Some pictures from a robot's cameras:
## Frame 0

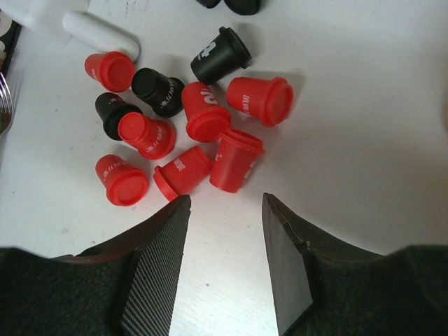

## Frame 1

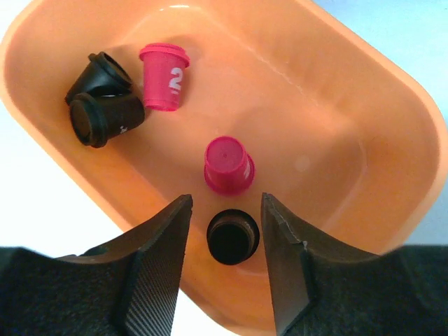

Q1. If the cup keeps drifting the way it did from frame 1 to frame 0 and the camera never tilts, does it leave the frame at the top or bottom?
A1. bottom

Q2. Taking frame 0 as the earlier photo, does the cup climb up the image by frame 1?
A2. yes

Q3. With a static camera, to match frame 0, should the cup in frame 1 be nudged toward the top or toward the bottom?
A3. toward the bottom

